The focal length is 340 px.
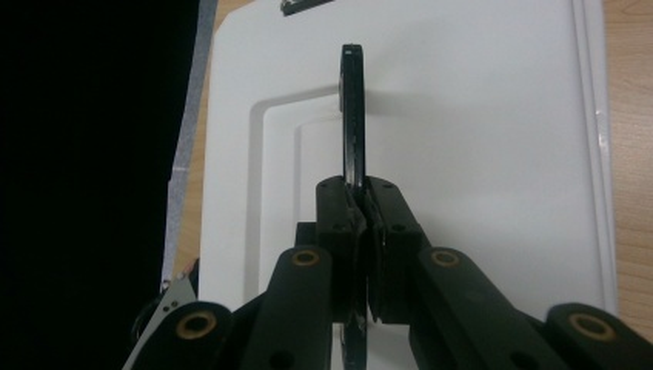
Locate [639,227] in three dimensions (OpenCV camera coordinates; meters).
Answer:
(0.208, 0.028, 0.220)

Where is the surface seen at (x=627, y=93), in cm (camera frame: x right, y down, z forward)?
(20.7, -6.3, 22.9)

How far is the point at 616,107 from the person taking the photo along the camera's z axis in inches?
9.09

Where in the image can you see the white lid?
(478,154)

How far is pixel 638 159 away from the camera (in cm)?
22.3

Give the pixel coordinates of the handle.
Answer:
[353, 116]

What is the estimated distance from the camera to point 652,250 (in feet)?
0.710

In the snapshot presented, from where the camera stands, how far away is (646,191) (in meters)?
0.220

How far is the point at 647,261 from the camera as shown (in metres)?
0.217

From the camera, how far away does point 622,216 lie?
0.737 ft

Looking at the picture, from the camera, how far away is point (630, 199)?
223 millimetres

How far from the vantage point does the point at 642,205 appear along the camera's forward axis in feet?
0.722
